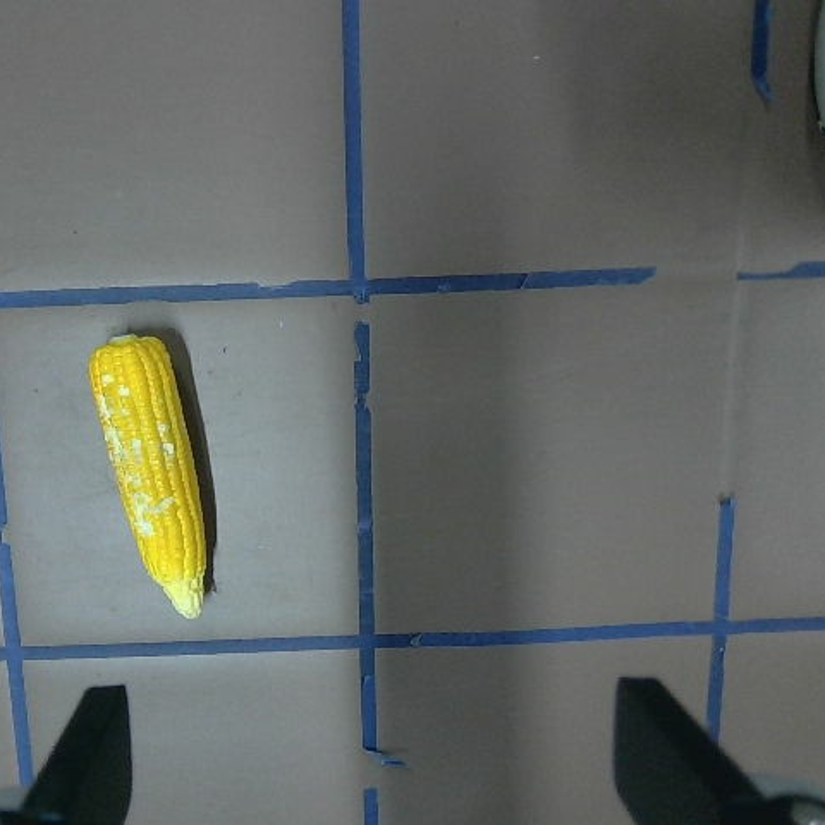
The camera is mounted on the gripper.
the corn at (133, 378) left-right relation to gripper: left
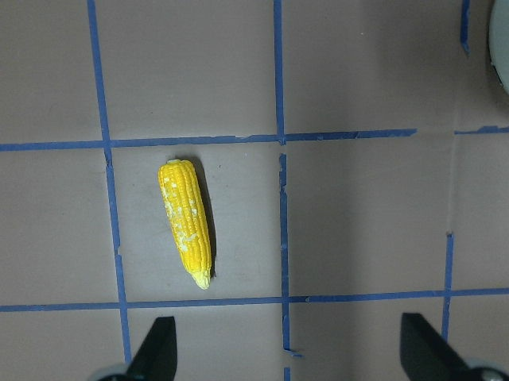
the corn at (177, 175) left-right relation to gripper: left
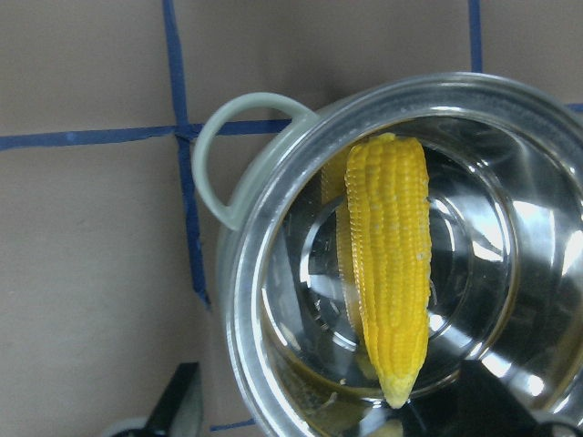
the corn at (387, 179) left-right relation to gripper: right
